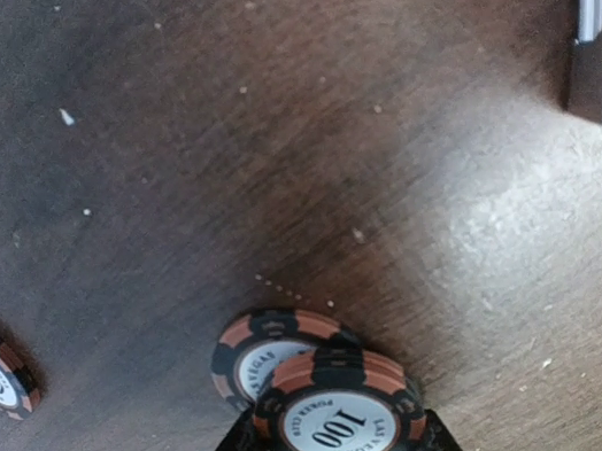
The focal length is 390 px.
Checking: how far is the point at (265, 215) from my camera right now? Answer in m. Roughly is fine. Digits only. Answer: 0.08
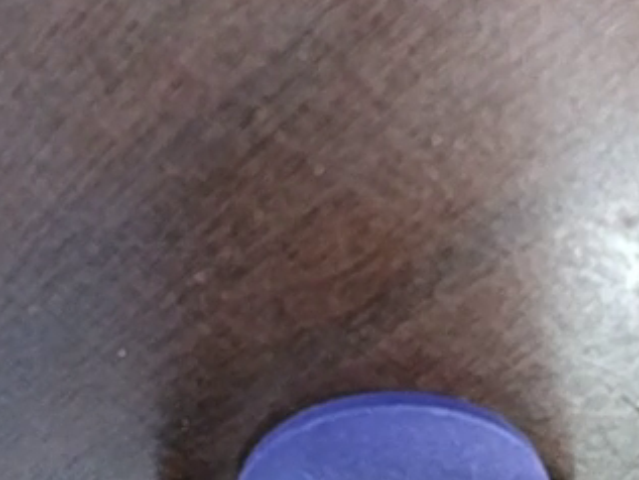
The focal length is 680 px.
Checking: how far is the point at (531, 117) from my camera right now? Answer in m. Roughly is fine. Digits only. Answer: 0.07
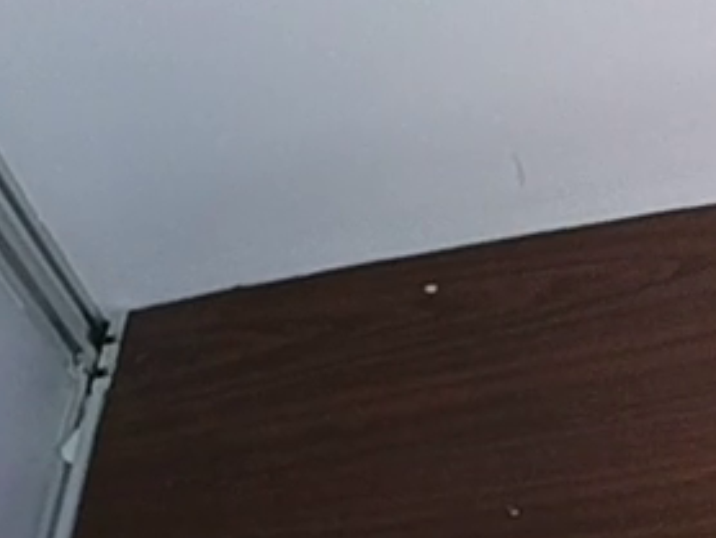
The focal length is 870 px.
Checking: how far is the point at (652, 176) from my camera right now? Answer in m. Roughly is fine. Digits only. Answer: 0.49
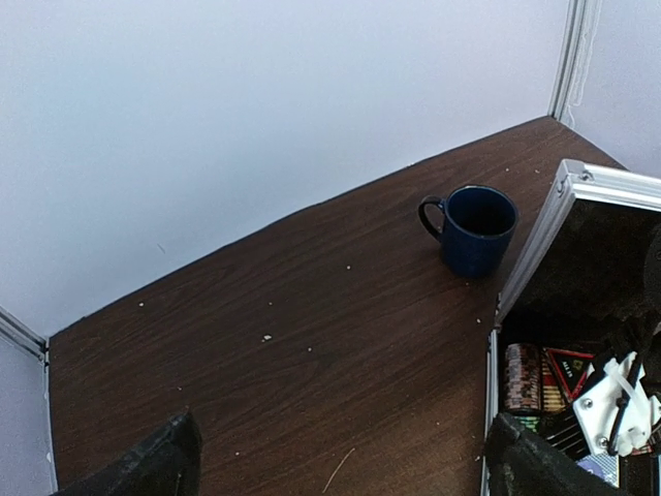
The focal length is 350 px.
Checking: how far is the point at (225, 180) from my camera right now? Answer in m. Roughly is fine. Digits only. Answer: 0.44
